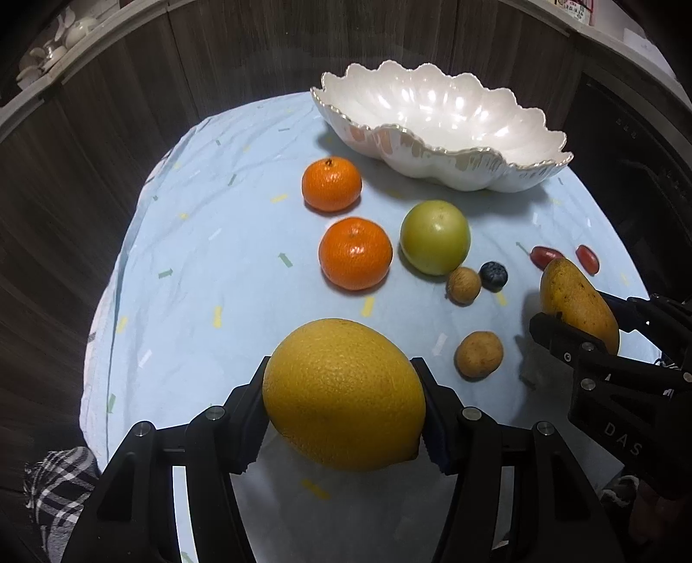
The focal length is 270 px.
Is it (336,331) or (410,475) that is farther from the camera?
(410,475)

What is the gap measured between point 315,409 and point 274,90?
631 millimetres

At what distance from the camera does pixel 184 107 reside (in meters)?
0.419

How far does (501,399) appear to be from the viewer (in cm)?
13.0

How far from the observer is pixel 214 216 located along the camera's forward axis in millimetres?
209

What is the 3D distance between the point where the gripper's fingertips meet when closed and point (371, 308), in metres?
0.047

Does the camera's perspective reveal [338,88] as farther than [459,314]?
Yes

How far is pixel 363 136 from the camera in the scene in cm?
18.2

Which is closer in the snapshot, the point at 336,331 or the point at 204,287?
the point at 336,331

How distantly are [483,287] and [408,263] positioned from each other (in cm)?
5.8

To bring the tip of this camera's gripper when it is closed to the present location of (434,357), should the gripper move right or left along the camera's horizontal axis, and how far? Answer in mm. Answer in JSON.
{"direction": "right", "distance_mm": 54}

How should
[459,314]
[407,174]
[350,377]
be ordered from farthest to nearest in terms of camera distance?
[407,174] → [459,314] → [350,377]

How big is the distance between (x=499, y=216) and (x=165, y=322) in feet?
0.938

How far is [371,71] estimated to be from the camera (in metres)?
0.270

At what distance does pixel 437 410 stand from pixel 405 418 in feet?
0.038

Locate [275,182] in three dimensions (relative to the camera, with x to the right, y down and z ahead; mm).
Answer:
(-63, -105, 228)

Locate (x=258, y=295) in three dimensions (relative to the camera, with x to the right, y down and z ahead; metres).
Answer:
(-0.056, 0.000, 0.170)

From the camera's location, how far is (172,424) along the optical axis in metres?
0.125

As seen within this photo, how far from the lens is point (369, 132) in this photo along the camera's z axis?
17.2cm

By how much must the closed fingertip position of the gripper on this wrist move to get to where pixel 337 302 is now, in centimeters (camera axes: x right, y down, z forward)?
(-0.3, -3.0, 3.7)

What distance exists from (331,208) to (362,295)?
0.249 feet

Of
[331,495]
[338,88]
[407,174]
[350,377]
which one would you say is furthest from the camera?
[338,88]

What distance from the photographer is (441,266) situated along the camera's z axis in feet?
0.517

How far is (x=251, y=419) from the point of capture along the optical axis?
2.91 inches

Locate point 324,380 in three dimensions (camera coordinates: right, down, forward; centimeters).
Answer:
(-0.5, 2.4, 7.2)

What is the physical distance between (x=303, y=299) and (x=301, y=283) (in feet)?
0.042

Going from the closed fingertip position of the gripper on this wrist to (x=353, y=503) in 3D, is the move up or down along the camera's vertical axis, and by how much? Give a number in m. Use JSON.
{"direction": "down", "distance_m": 0.074}
